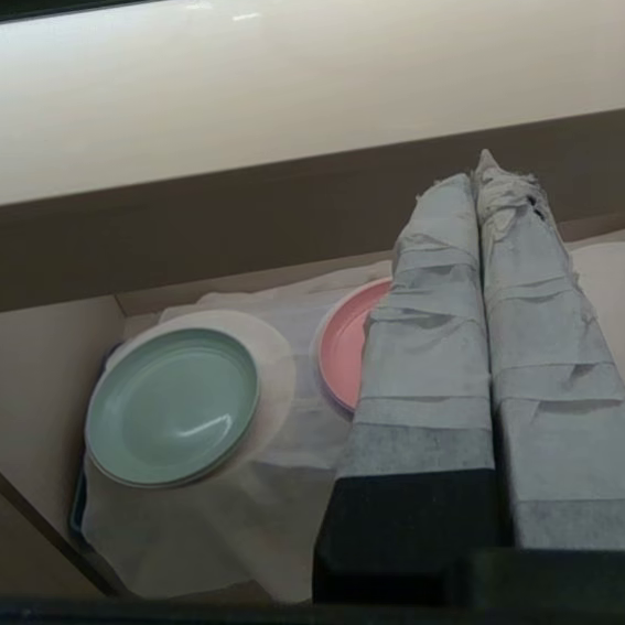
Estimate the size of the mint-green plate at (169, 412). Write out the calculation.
Actual span ~ 19.1 cm
Endpoints: (126, 483), (219, 332)
Apparent span = sqrt((219 - 126)**2 + (483 - 332)**2) = 177 px
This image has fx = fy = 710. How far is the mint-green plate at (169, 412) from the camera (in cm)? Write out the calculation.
Distance from the camera = focal length * actual span / apparent span = 710 * 19.1 / 177 = 76.6 cm
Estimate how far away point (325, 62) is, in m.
0.52
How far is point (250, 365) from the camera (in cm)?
79.8
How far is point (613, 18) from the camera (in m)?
0.53
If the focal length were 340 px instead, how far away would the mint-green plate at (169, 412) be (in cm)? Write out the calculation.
Distance from the camera = focal length * actual span / apparent span = 340 * 19.1 / 177 = 36.7 cm
